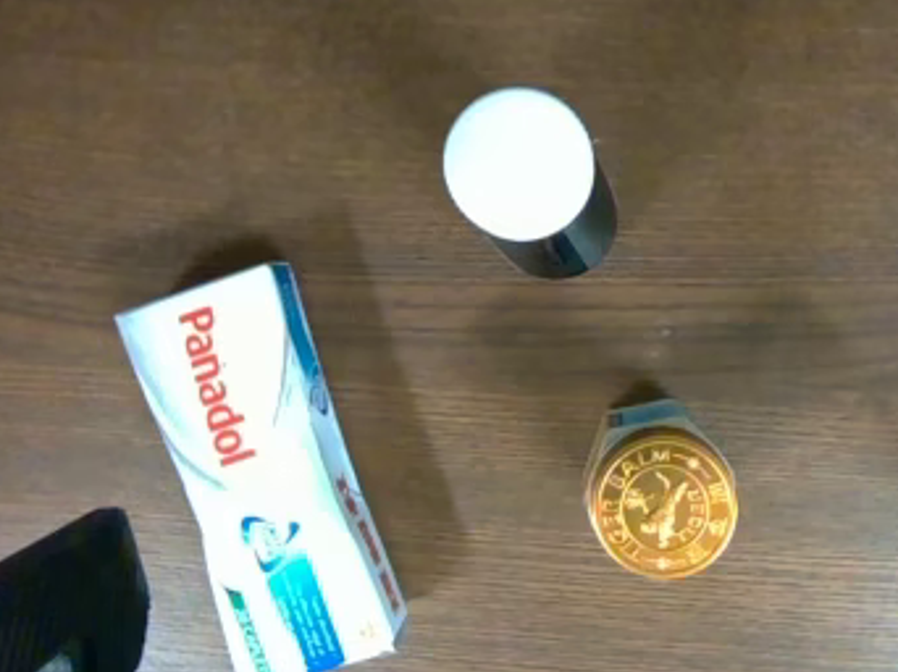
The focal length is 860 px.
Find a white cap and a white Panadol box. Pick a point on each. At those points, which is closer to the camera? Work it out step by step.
White cap: at (521, 148), depth ≈ 16.9 cm
White Panadol box: at (219, 342), depth ≈ 25.2 cm
Depths: 16.9 < 25.2
Closer: white cap
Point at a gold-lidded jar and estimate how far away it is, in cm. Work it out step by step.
Location: (660, 497)
Opposite edges: (586, 489), (733, 489)
Apparent span = 733 - 586 = 147 px
True span ≈ 3.9 cm
Depth = focal length · true span / apparent span = 860 · 3.9 / 147 = 22.8 cm
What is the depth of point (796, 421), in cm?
27.6
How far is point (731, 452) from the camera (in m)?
0.277
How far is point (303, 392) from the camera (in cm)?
25.7
